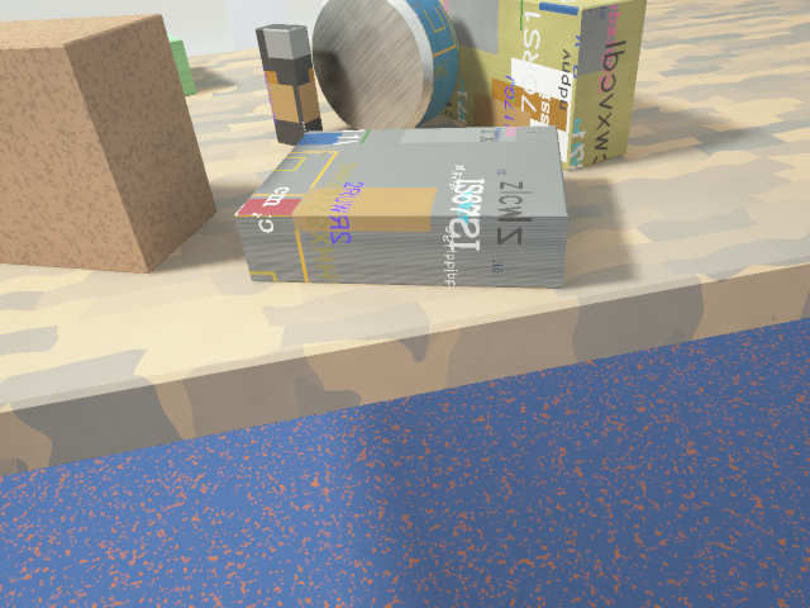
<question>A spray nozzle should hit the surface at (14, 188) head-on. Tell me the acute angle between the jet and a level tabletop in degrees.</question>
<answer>About 0 deg.</answer>
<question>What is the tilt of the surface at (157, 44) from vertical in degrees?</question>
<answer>About 0 deg.</answer>
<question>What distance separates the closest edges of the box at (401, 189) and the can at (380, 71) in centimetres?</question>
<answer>About 5.1 centimetres.</answer>
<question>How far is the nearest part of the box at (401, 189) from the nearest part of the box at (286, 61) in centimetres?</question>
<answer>About 6.0 centimetres.</answer>
